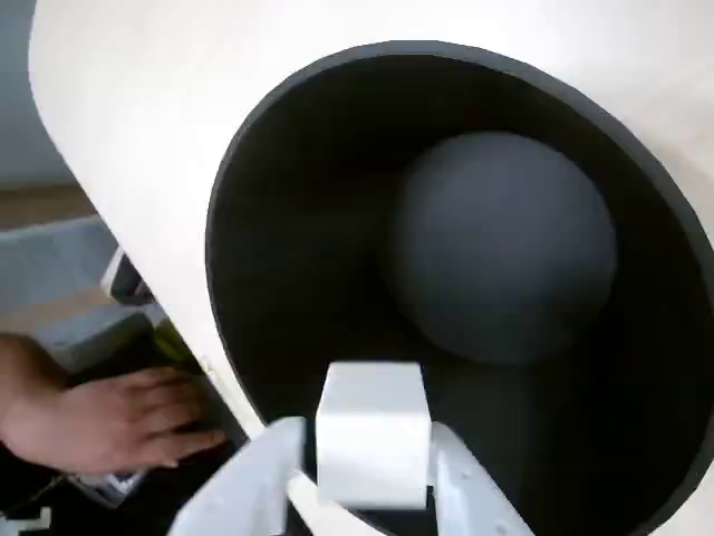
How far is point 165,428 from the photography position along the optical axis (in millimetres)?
293

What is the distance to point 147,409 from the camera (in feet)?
0.963
